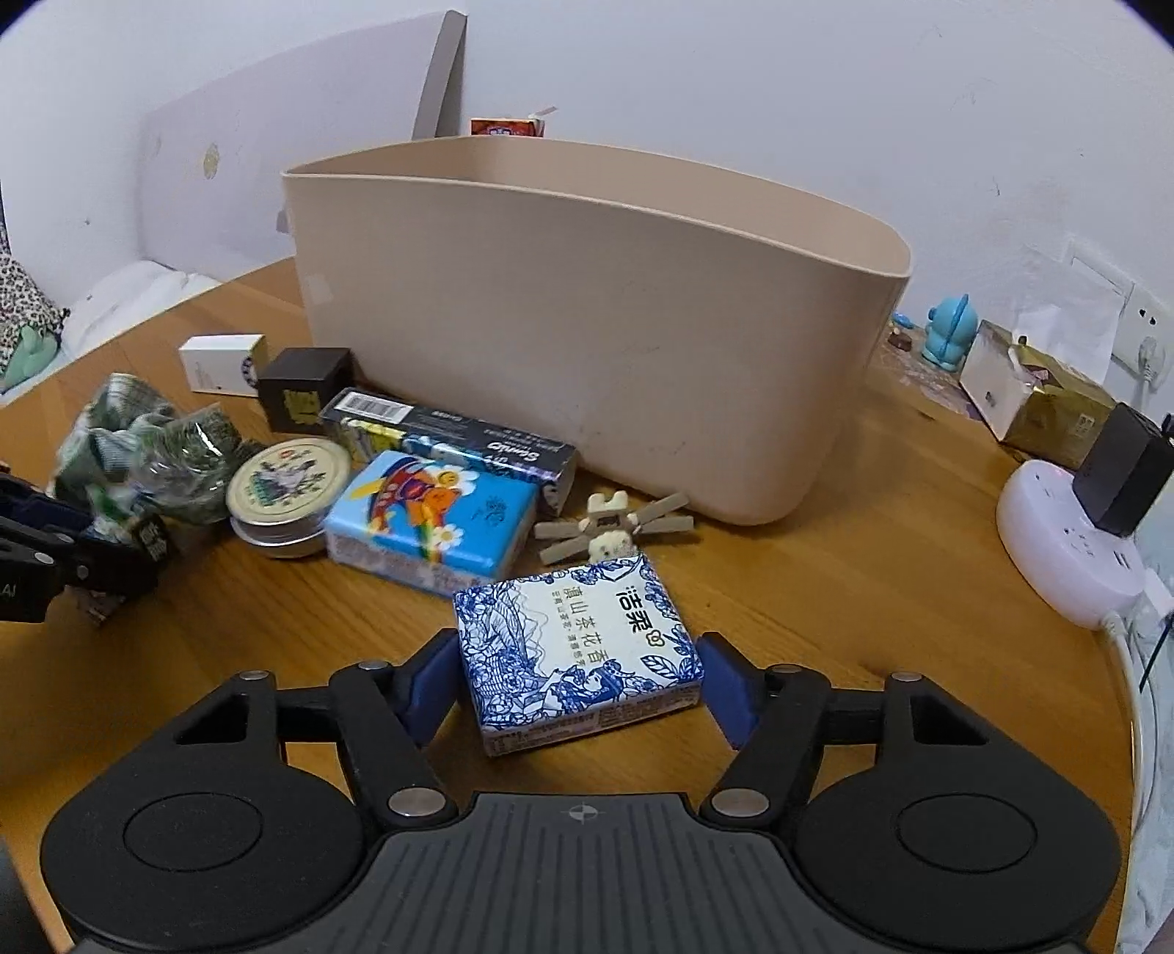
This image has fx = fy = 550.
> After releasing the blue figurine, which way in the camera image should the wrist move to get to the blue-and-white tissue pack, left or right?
Left
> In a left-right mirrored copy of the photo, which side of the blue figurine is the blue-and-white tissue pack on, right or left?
Right
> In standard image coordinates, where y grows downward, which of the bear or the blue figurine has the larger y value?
The bear
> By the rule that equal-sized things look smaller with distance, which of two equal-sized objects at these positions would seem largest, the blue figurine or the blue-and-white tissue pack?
The blue-and-white tissue pack
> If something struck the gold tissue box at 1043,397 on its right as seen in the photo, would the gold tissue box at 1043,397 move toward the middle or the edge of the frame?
The middle
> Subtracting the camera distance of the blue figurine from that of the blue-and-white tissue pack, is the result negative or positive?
Negative
